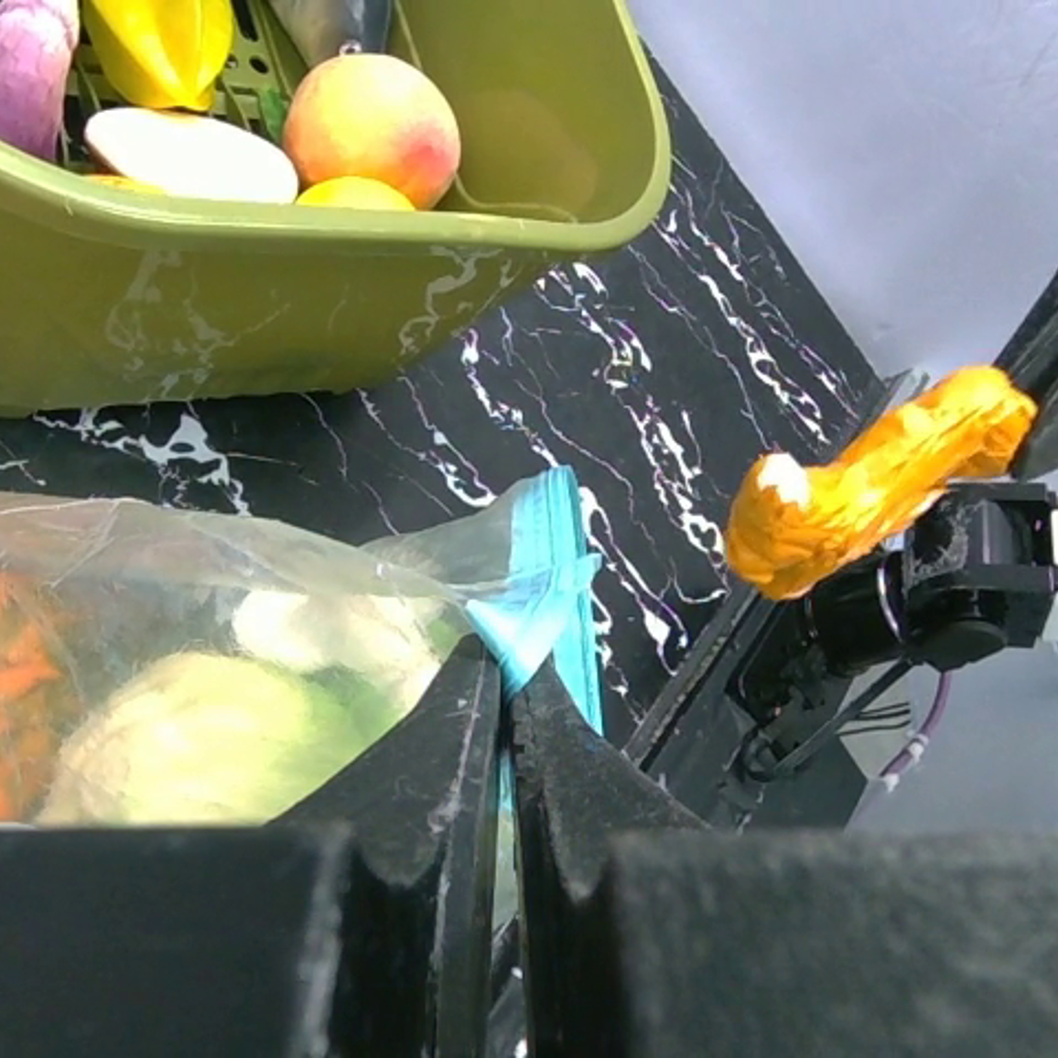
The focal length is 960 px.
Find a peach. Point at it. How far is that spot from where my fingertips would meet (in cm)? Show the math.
Where the fingertips would meet: pixel (503, 658), depth ≈ 14.9 cm
Peach: pixel (366, 111), depth ≈ 38.3 cm
Ahead = object depth − fingertip depth = 38.3 − 14.9 = 23.4 cm
Right of the fingertips ≈ -5.8 cm
Down from the fingertips ≈ -19.1 cm
Distance = √(ahead² + right² + down²) = √(23.4² + (-5.8)² + (-19.1)²) = 30.8 cm
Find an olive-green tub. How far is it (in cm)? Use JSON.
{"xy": [42, 287], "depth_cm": 25.0}
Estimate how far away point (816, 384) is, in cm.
68.2
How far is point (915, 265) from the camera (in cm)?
71.8
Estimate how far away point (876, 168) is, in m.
0.690
